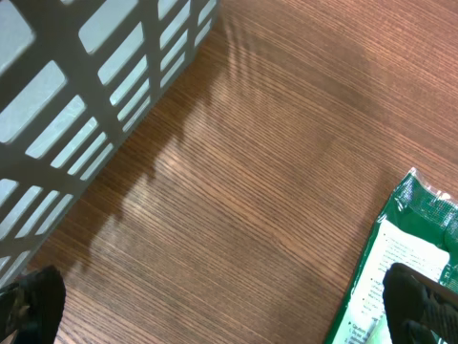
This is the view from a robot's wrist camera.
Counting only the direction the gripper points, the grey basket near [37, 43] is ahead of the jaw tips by 1.1 centimeters.
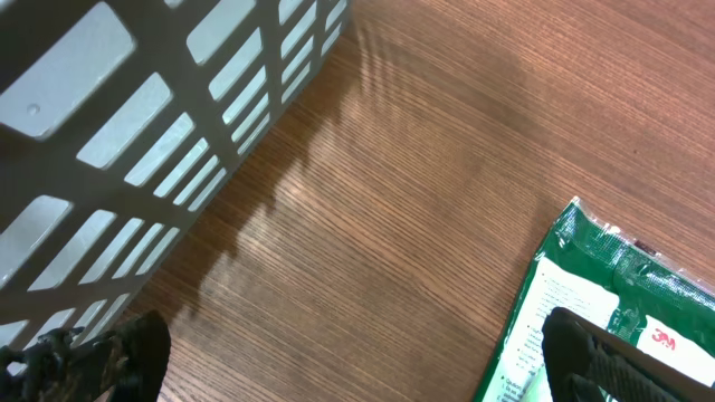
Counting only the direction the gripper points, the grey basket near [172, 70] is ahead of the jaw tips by 3.5 centimeters.
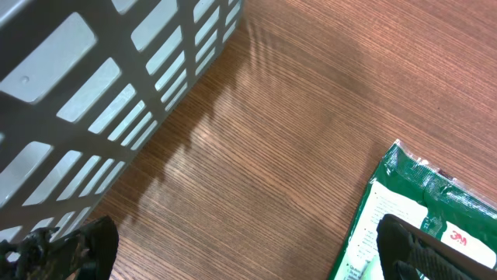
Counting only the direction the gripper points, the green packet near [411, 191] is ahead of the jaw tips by 11.7 centimeters.
